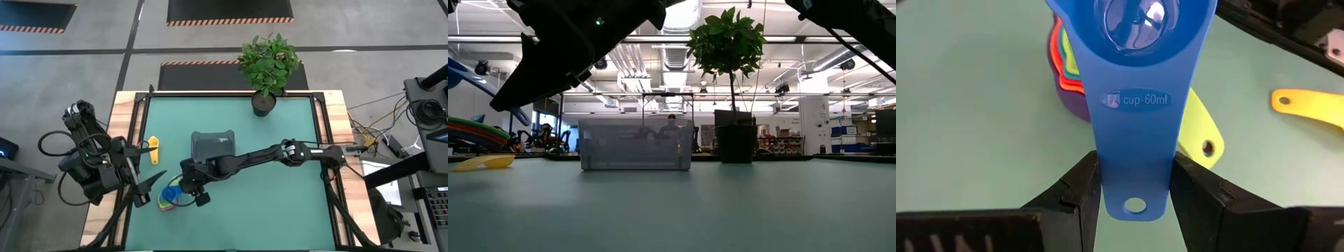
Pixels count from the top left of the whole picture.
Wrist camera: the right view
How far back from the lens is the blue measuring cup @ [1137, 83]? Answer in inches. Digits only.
2.8
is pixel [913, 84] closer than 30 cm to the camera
Yep
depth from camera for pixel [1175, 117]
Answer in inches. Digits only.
3.1
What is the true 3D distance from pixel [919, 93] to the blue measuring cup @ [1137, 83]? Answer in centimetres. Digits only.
19.6
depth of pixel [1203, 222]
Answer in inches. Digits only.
2.8
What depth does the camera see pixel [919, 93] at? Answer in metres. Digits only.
0.179
